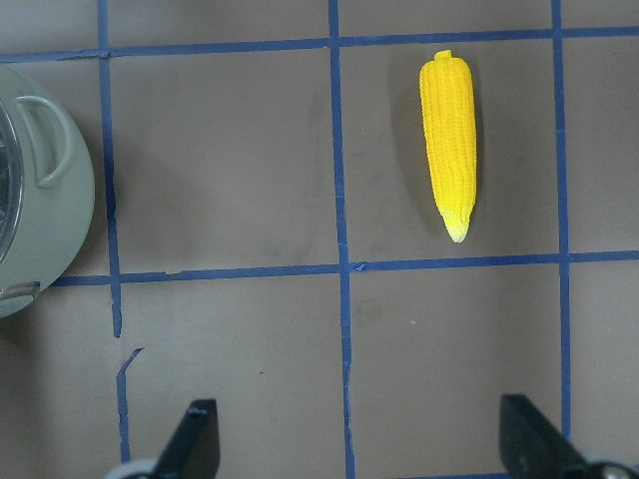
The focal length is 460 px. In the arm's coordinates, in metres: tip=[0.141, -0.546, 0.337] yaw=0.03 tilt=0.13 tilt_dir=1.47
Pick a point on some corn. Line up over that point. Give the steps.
Corn: at (450, 150)
Where the gripper would land: (331, 302)
Error right in the image: about 0.118 m
Error up in the image: about 0.149 m
Image right, in the arm's axes = (cos(yaw), sin(yaw)) = (cos(0.03), sin(0.03)) = (1.000, 0.030)
Image up, in the arm's axes = (-sin(yaw), cos(yaw)) = (-0.030, 1.000)
Move = error right * image right + error up * image up = 0.118 * (1.000, 0.030) + 0.149 * (-0.030, 1.000) = (0.114, 0.153) m
Goal = tip + move = (0.141, -0.546) + (0.114, 0.153) = (0.255, -0.393) m
Distance to move = sqrt(0.114^2 + 0.153^2) = 0.191 m
Lined up before moving (within 0.02 m)? 0.191 >= 0.02, so no
